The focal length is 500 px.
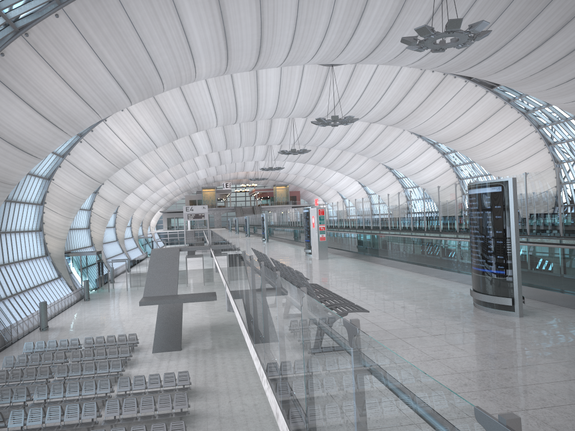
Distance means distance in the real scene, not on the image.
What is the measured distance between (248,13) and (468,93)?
27306mm

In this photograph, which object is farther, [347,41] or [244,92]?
[244,92]

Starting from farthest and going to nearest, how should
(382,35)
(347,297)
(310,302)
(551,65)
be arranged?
(551,65)
(382,35)
(347,297)
(310,302)

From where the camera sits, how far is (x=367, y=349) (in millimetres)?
1726

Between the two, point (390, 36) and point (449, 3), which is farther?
point (390, 36)

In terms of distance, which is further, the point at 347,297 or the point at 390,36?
the point at 390,36

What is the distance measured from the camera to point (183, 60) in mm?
27711

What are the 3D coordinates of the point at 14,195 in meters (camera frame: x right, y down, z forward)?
(-19.71, -1.48, 35.99)

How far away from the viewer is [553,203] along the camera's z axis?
969 centimetres

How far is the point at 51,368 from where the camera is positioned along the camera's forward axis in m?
23.2

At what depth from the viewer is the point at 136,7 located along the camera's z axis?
2324 centimetres

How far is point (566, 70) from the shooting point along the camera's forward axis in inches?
1269

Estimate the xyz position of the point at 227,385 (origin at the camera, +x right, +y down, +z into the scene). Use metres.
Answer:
(-2.38, 6.71, 19.59)

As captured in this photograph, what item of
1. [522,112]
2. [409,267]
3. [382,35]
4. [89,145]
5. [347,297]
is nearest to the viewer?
[347,297]

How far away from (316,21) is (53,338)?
23.9 metres

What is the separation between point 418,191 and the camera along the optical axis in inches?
615

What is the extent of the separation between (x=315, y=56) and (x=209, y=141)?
32.7 metres

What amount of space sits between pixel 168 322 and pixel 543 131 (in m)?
39.5

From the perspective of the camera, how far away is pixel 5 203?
34.2m

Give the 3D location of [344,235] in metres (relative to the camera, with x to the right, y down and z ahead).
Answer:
(2.12, 0.74, 18.54)

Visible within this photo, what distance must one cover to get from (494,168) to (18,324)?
153 feet

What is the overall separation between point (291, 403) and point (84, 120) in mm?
28617

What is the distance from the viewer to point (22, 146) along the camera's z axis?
86.8 ft
